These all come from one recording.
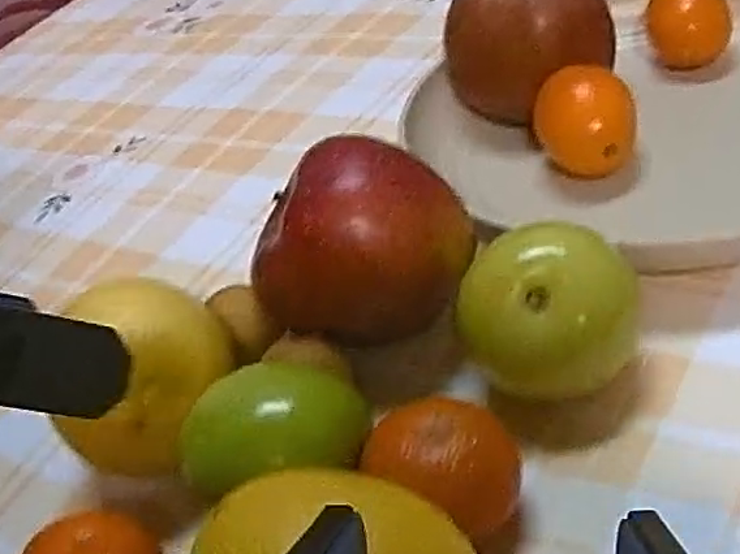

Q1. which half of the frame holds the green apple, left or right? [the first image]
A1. right

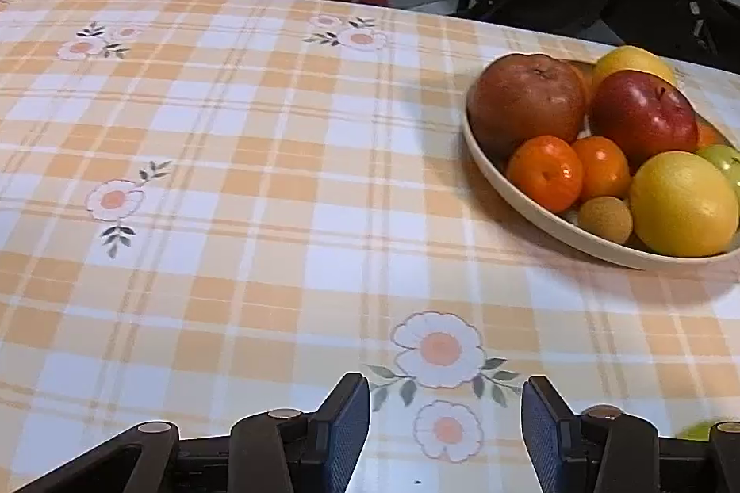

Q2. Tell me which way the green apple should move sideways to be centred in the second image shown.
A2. left

